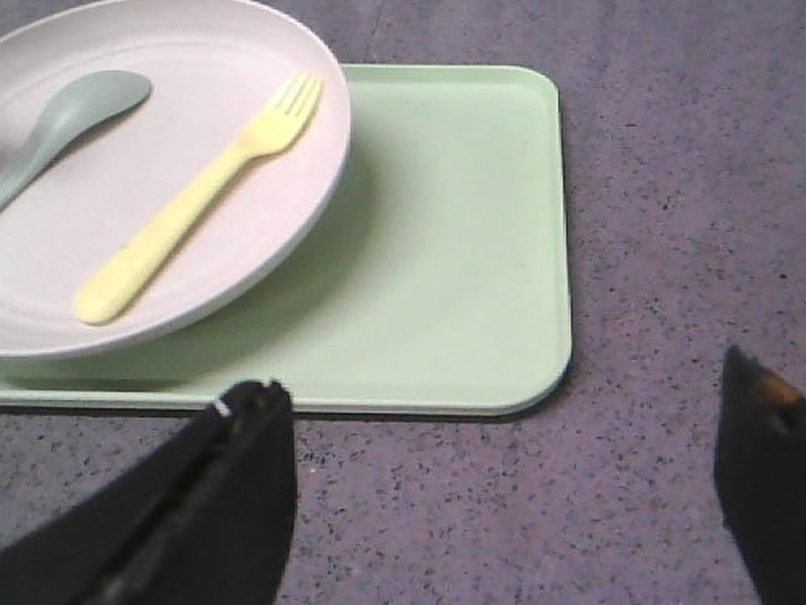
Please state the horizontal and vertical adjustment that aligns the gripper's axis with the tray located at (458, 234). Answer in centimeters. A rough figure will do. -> Left by 2 cm, then down by 8 cm.
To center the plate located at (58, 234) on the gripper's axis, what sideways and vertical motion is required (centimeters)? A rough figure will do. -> Left by 22 cm, then down by 8 cm.
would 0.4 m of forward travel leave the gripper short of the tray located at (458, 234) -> No.
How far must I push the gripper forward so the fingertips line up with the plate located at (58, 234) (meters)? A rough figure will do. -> Roughly 0.27 m.
